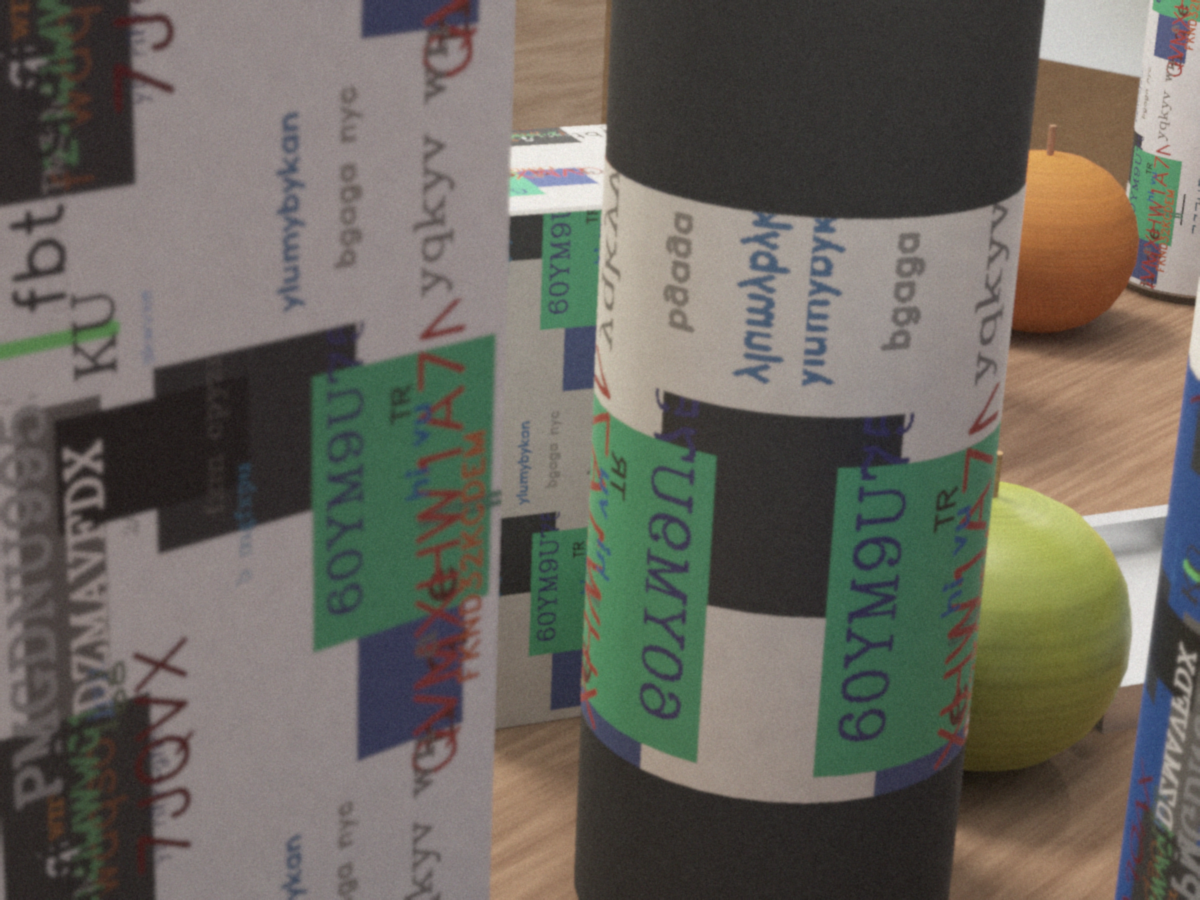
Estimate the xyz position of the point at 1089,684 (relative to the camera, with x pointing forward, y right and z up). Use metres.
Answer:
(0.513, 0.104, -0.050)

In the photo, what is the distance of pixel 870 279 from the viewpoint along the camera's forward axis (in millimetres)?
406

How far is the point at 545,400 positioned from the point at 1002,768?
127mm

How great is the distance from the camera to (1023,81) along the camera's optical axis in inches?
16.21

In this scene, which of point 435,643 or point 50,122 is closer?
point 50,122

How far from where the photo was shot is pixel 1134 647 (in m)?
0.596

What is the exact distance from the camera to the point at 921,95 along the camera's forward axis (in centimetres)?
39.6

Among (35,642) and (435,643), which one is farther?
(435,643)

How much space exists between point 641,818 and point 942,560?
7.6cm

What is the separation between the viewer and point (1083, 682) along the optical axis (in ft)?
1.680

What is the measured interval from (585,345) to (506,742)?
0.303ft

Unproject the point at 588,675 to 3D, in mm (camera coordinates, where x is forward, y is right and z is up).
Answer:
(463, -2, -43)

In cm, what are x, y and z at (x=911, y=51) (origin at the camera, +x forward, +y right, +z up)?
(39.3, 5.1, 6.5)

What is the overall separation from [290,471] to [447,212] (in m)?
0.034

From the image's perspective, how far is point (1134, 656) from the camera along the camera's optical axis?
1.938ft

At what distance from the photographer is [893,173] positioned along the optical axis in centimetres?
40.0

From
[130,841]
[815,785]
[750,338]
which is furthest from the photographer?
[815,785]

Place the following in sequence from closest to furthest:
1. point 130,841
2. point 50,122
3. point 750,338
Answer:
point 50,122 < point 130,841 < point 750,338

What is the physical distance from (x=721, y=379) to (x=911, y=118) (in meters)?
0.055

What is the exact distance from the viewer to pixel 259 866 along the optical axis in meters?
0.284

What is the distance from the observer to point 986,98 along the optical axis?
0.404m

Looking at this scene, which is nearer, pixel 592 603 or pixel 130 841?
pixel 130 841

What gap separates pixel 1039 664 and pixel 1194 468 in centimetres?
17.8
